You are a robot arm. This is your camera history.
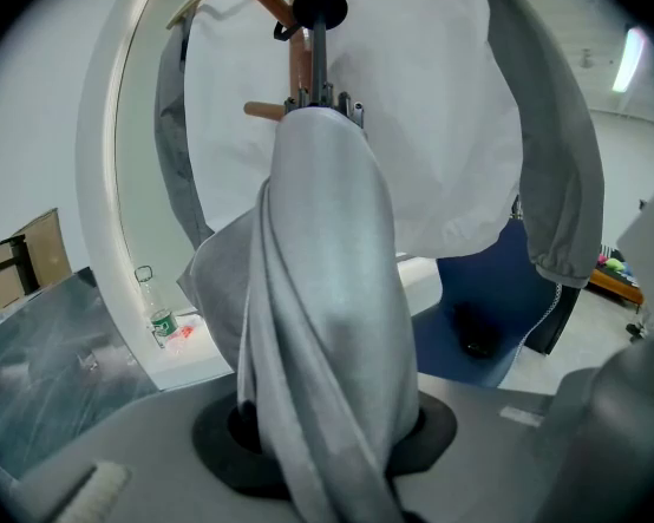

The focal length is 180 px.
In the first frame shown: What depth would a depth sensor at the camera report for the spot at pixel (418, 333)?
around 55.2 cm

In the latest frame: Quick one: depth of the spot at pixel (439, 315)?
around 61.5 cm

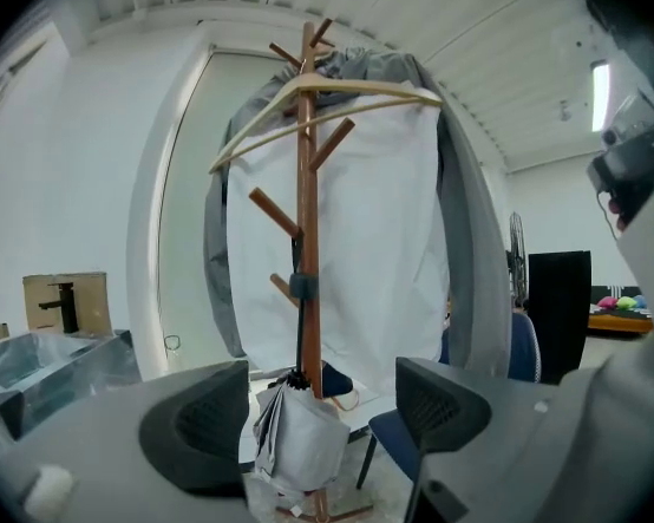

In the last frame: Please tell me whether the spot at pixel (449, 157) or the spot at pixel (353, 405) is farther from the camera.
the spot at pixel (353, 405)

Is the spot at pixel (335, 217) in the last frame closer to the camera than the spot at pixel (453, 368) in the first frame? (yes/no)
yes

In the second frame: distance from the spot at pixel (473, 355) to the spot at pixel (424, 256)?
around 18.8 cm

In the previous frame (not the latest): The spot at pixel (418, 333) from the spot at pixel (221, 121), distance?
around 72.9 cm

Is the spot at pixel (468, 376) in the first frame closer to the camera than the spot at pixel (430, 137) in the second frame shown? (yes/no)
no

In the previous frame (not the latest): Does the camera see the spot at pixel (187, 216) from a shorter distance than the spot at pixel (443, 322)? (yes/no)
yes

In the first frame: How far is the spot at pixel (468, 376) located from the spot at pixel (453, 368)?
around 4.4 cm

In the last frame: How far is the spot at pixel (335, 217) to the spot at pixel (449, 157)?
around 20.4 cm

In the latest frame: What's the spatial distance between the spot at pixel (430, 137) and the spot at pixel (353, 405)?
around 98.2 cm

